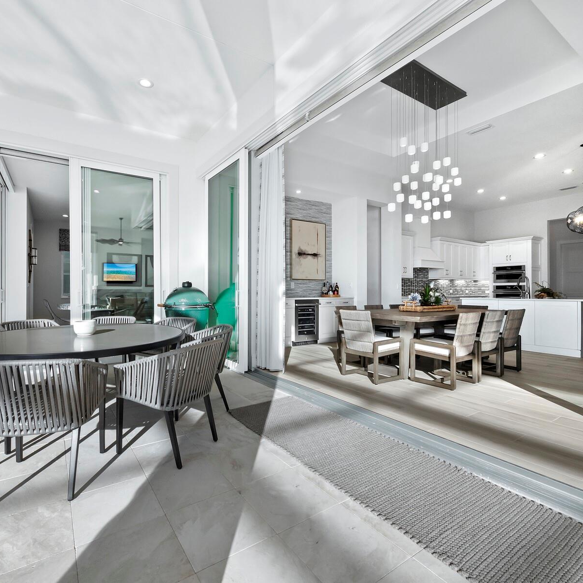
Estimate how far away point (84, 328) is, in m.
2.62
